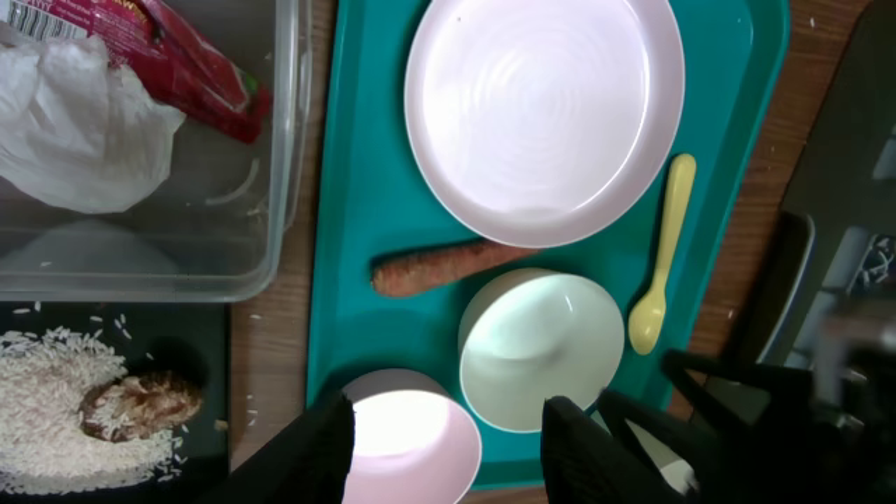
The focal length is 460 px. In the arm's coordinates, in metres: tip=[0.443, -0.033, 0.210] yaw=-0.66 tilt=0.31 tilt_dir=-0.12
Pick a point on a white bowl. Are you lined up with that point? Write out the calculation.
White bowl: pixel (542, 329)
Going straight down, the gripper lands at: (360, 210)
Gap right in the image ≈ 0.127 m
Gap up in the image ≈ -0.094 m
Image right, in the arm's axes = (cos(yaw), sin(yaw)) = (cos(-0.66), sin(-0.66)) = (0.790, -0.613)
Image up, in the arm's axes = (-sin(yaw), cos(yaw)) = (0.613, 0.790)
Move = gap right × image right + gap up × image up = 0.127 × (0.790, -0.613) + (-0.094) × (0.613, 0.790) = (0.043, -0.152) m
New position = tip + move = (0.443, -0.033) + (0.043, -0.152) = (0.486, -0.185) m
Length of the move = √(0.043² + (-0.152)²) = 0.158 m
Lined up (within 0.02 m)? 0.158 ≥ 0.02, so no
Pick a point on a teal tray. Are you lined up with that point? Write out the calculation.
Teal tray: pixel (384, 217)
Going straight down, the gripper lands at: (360, 210)
Gap right in the image ≈ 0.014 m
Gap up in the image ≈ -0.005 m
Image right, in the arm's axes = (cos(yaw), sin(yaw)) = (cos(-0.66), sin(-0.66)) = (0.790, -0.613)
Image up, in the arm's axes = (-sin(yaw), cos(yaw)) = (0.613, 0.790)
Move = gap right × image right + gap up × image up = 0.014 × (0.790, -0.613) + (-0.005) × (0.613, 0.790) = (0.008, -0.013) m
New position = tip + move = (0.443, -0.033) + (0.008, -0.013) = (0.451, -0.046) m
Length of the move = √(0.008² + (-0.013)²) = 0.015 m
Lined up (within 0.02 m)? 0.015 < 0.02, so yes
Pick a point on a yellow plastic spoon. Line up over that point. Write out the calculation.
Yellow plastic spoon: pixel (646, 319)
Going straight down, the gripper lands at: (360, 210)
Gap right in the image ≈ 0.219 m
Gap up in the image ≈ -0.096 m
Image right, in the arm's axes = (cos(yaw), sin(yaw)) = (cos(-0.66), sin(-0.66)) = (0.790, -0.613)
Image up, in the arm's axes = (-sin(yaw), cos(yaw)) = (0.613, 0.790)
Move = gap right × image right + gap up × image up = 0.219 × (0.790, -0.613) + (-0.096) × (0.613, 0.790) = (0.114, -0.210) m
New position = tip + move = (0.443, -0.033) + (0.114, -0.210) = (0.557, -0.243) m
Length of the move = √(0.114² + (-0.210)²) = 0.239 m
Lined up before the move (within 0.02 m)? 0.239 ≥ 0.02, so no
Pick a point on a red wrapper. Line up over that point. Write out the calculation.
Red wrapper: pixel (191, 77)
Going straight down, the gripper lands at: (360, 210)
Gap right in the image ≈ -0.082 m
Gap up in the image ≈ 0.077 m
Image right, in the arm's axes = (cos(yaw), sin(yaw)) = (cos(-0.66), sin(-0.66)) = (0.790, -0.613)
Image up, in the arm's axes = (-sin(yaw), cos(yaw)) = (0.613, 0.790)
Move = gap right × image right + gap up × image up = -0.082 × (0.790, -0.613) + 0.077 × (0.613, 0.790) = (-0.018, 0.111) m
New position = tip + move = (0.443, -0.033) + (-0.018, 0.111) = (0.425, 0.078) m
Length of the move = √((-0.018)² + 0.111²) = 0.112 m
Lined up before the move (within 0.02 m)? 0.112 ≥ 0.02, so no
